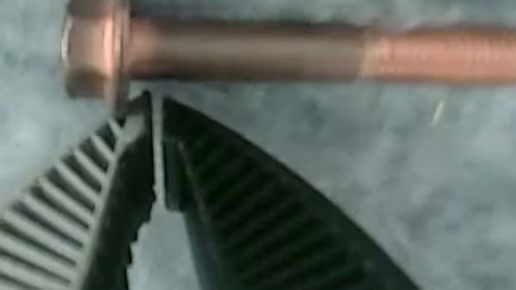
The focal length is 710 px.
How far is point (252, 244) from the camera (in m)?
0.096
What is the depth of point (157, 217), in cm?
12.8
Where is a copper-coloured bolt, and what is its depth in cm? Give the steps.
Pixel: (276, 51)
Edges: (63, 48), (472, 25)
Span in pixels = √((472 - 63)² + (48 - 25)²) = 410 px
True span ≈ 6.7 cm
Distance from the camera = focal length · true span / span in pixels = 710 · 6.7 / 410 = 11.6 cm
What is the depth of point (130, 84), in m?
0.115
